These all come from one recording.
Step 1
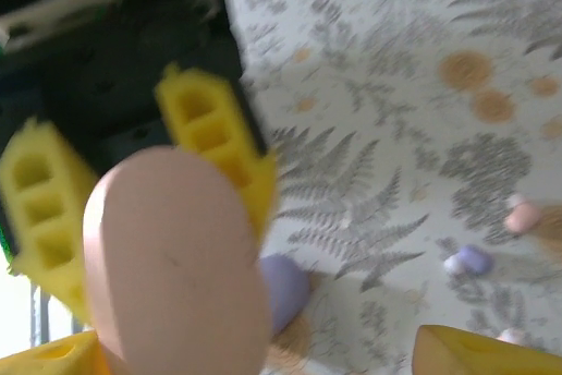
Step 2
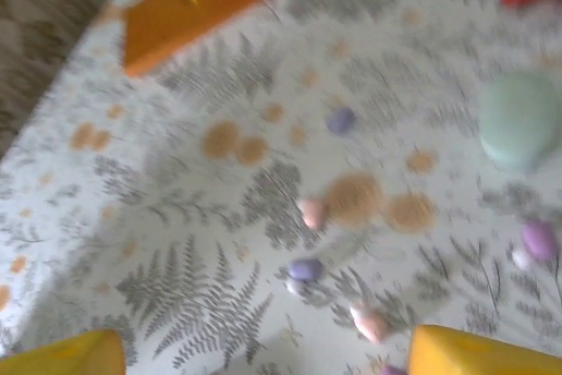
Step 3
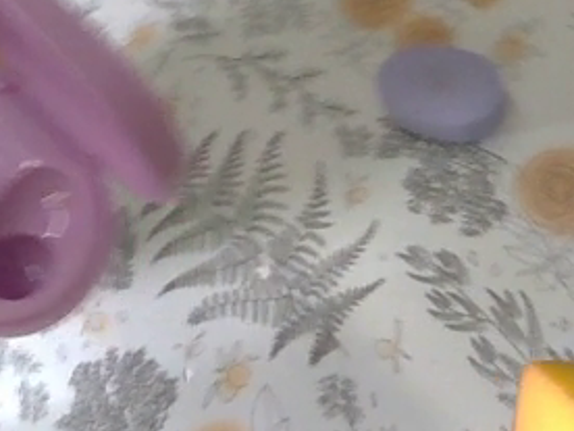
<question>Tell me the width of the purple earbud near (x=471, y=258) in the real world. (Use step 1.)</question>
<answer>1.9 centimetres</answer>
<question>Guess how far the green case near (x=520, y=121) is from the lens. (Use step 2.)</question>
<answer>24.4 centimetres</answer>
